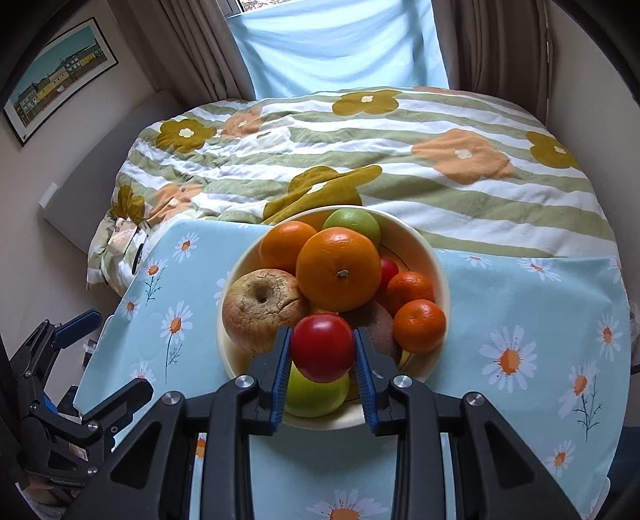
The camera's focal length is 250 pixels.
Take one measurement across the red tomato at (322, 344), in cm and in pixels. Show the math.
Actual span ≈ 3.3 cm
Opposite edges: (322, 313), (322, 383)
Span in pixels = 383 - 313 = 70 px
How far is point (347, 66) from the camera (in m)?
0.971
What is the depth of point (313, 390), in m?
0.141
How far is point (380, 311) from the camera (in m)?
0.174
